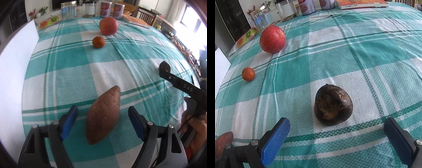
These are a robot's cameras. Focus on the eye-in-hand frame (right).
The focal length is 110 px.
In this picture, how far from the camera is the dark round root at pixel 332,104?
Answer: 105 millimetres
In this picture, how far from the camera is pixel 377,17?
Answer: 256 millimetres
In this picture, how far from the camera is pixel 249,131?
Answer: 140 millimetres
